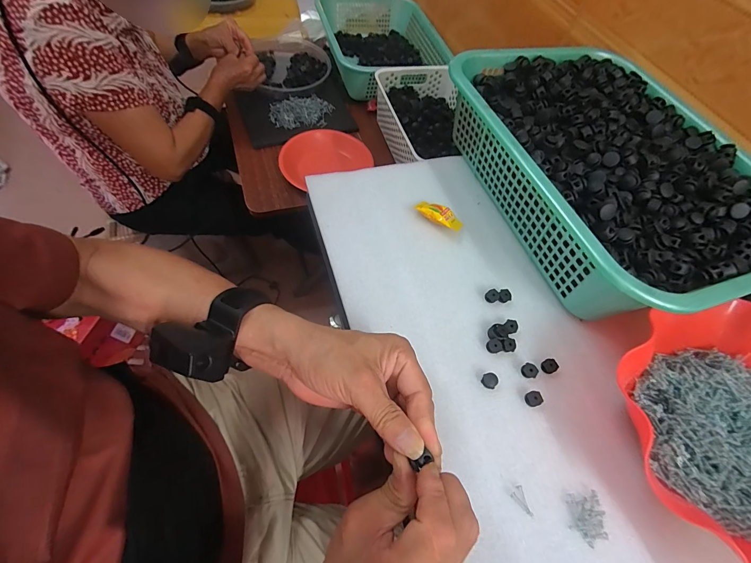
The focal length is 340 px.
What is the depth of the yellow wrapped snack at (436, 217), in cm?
40.6
